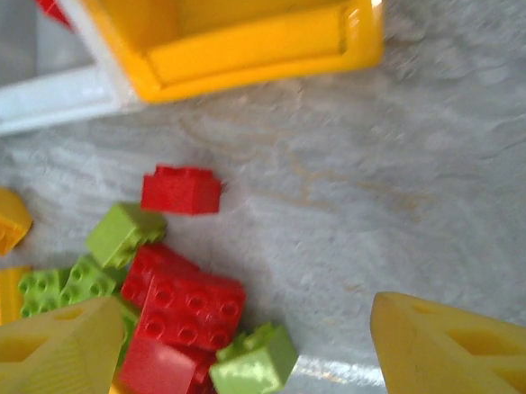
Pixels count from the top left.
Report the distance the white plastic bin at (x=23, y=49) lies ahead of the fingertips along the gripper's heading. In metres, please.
0.192 m.

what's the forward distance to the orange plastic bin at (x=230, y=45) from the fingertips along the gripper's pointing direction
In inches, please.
3.9 in.

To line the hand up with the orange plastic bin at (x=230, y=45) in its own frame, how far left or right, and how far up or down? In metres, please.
0.006 m left, 0.059 m up.

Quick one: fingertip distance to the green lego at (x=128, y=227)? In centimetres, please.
11.0 cm.

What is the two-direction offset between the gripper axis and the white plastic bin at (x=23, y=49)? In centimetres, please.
15.5 cm left, 4.9 cm up.

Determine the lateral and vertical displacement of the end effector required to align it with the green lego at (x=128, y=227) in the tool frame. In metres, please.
0.061 m left, 0.030 m down.

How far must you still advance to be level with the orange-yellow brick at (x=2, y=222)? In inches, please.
5.2 in.

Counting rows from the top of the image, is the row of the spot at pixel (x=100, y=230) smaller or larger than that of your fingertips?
Smaller.

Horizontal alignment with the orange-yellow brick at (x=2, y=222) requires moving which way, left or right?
Left.

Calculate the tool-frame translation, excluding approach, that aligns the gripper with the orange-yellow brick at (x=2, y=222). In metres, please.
0.163 m left, 0.055 m down.

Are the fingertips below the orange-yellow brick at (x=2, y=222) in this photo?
Yes.

